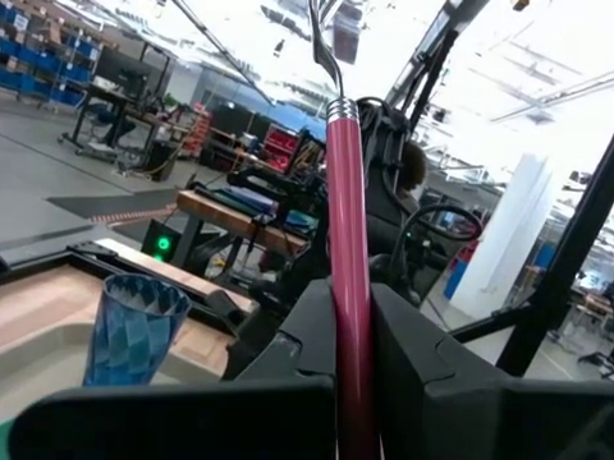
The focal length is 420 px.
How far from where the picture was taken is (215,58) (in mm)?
5394

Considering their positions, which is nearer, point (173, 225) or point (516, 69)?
point (173, 225)

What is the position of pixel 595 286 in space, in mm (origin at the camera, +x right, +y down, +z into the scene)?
(3548, 701, 4915)

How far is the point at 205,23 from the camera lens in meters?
5.291

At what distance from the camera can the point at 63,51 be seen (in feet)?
17.662

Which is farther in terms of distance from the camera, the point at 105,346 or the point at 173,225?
the point at 173,225

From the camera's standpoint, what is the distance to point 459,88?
485.4 cm

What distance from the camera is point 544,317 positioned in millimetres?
621

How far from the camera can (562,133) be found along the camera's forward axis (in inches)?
176.40

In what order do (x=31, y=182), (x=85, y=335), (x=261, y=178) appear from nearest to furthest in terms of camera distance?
1. (x=85, y=335)
2. (x=261, y=178)
3. (x=31, y=182)

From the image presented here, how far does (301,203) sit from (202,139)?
393.5cm

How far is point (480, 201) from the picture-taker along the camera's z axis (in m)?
5.217

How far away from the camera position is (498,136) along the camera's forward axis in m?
5.007

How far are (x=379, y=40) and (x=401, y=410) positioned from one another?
498.0 cm

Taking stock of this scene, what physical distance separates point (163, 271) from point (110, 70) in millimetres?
5308

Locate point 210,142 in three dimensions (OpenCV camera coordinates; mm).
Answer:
(-1258, -1143, 5466)

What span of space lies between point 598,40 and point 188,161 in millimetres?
4697

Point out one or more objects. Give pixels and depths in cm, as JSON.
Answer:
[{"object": "red-handled fork", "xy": [352, 243], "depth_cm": 9.7}]
